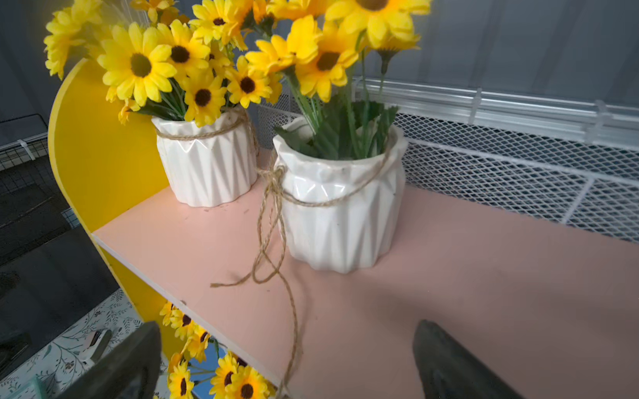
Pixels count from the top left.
Q: Point column 480, row 103 vs point column 20, row 47, which is nearer the lens?
1) point column 20, row 47 2) point column 480, row 103
A: 2)
Q: Can you tell me which is farther away, point column 50, row 304 or point column 183, row 52?
1) point column 50, row 304 2) point column 183, row 52
A: 1)
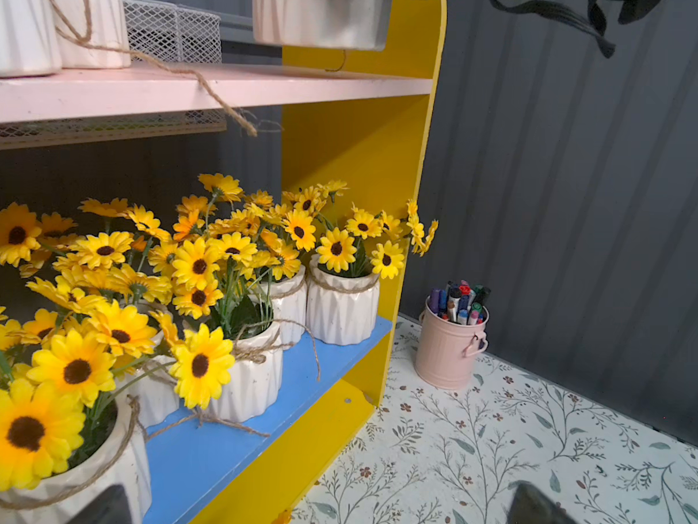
Q: Point column 600, row 83 vs point column 514, row 258, which is nearer the lens?
1) point column 514, row 258 2) point column 600, row 83
A: 2)
Q: Can you tell me which is farther away, point column 380, row 171 or point column 195, row 207?
1) point column 380, row 171 2) point column 195, row 207
A: 1)
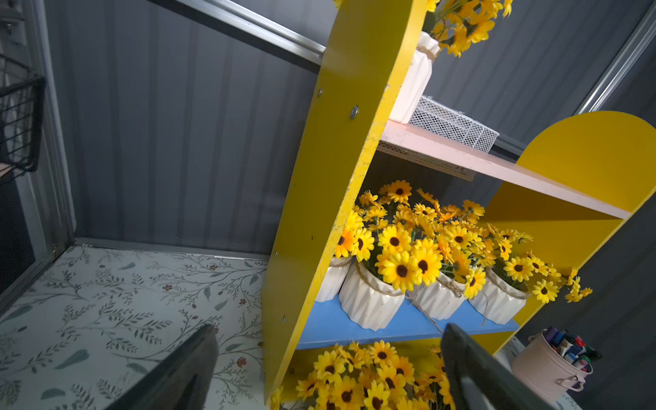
Q: Point column 472, row 396 vs point column 338, row 300, which is nearer the lens?
1) point column 472, row 396 2) point column 338, row 300
A: 1)
Q: Can you tell me which is farther away, point column 187, row 387 or point column 251, row 168?
1) point column 251, row 168 2) point column 187, row 387
A: 1)
